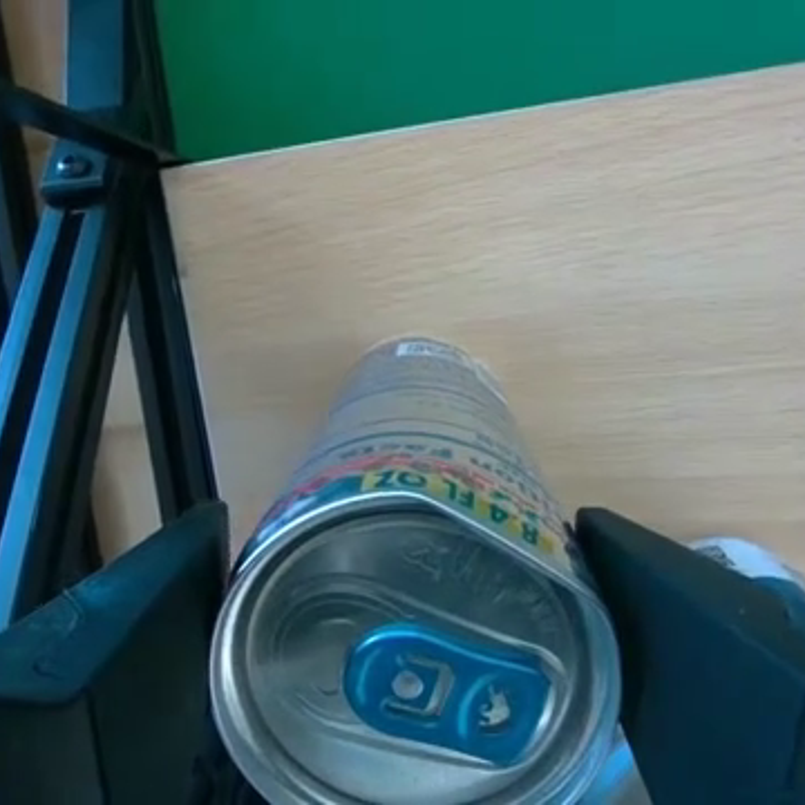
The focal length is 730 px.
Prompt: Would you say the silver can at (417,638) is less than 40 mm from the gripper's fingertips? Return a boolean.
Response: true

